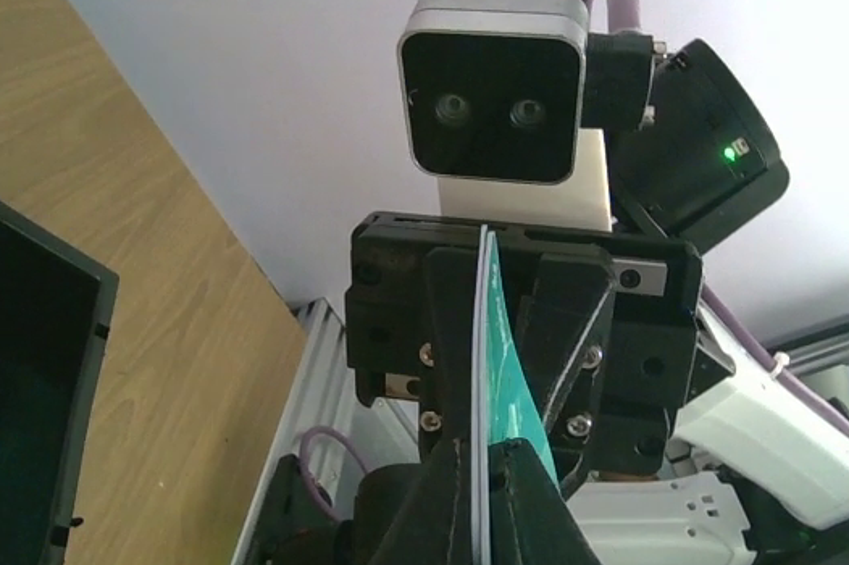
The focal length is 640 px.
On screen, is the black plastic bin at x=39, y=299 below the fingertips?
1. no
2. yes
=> 1
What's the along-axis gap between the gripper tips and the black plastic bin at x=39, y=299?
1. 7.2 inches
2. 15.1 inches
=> 1
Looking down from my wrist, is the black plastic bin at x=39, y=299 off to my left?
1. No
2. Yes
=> 2
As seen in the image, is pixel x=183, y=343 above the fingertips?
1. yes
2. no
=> 1
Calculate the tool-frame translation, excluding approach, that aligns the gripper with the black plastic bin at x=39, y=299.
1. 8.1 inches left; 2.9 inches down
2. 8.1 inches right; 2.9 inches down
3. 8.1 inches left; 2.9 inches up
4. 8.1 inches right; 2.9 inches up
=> 1
